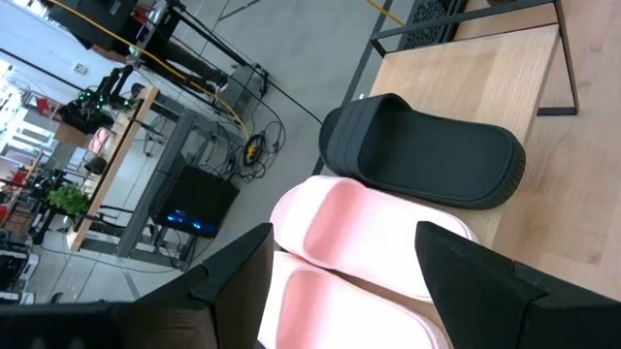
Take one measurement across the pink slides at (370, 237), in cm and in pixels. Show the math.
True size ≈ 8.4 cm
Edges: (357, 277), (386, 194)
Size in pixels = √((386 − 357)² + (277 − 194)²) = 88 px
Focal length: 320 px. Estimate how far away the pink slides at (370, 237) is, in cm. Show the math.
Distance from the camera = focal length × true size ÷ size in pixels = 320 × 8.4 ÷ 88 = 30.5 cm
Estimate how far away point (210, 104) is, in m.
2.871
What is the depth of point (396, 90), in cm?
38.5
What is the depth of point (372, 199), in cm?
31.3
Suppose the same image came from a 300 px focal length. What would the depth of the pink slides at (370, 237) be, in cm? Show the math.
Distance from the camera = focal length × true size ÷ size in pixels = 300 × 8.4 ÷ 88 = 28.6 cm
